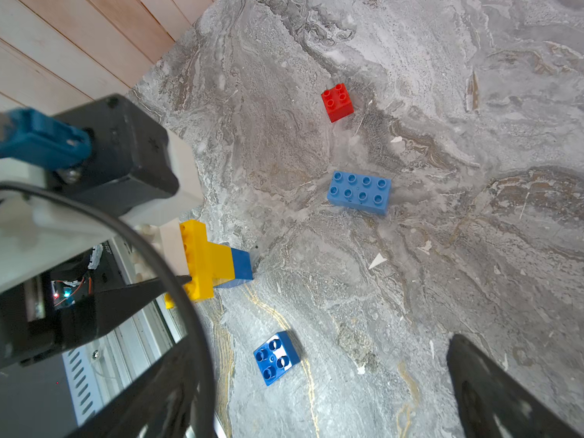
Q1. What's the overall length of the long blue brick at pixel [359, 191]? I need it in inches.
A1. Approximately 2.6 in

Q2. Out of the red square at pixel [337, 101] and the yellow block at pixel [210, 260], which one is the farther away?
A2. The red square

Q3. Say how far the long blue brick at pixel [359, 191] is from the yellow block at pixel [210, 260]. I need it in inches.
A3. Approximately 6.2 in

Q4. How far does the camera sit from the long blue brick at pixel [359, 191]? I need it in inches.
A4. Approximately 10.8 in

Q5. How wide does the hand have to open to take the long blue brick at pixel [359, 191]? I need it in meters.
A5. Approximately 0.036 m

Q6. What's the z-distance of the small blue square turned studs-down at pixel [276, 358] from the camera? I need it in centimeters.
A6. Approximately 25.0 cm

